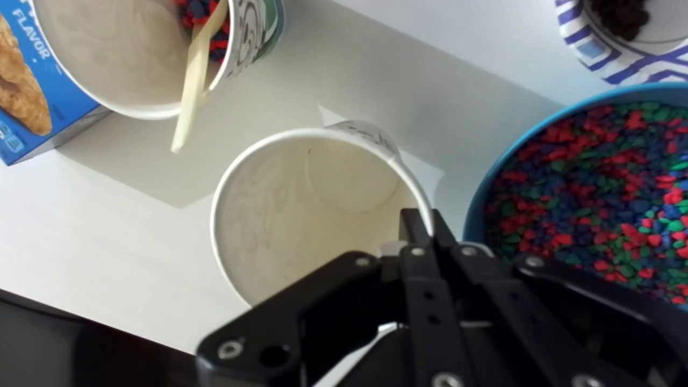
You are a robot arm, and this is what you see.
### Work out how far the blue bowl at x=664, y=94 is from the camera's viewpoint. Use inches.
It's about 7.5 in away.

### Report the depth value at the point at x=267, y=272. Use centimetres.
I'd estimate 17.7 cm.

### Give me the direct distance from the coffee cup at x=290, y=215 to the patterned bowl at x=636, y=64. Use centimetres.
They're about 20.5 cm apart.

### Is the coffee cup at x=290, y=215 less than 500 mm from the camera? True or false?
True

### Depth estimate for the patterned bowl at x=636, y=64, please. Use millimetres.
214 mm or so.

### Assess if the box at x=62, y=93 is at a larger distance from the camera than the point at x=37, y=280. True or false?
False

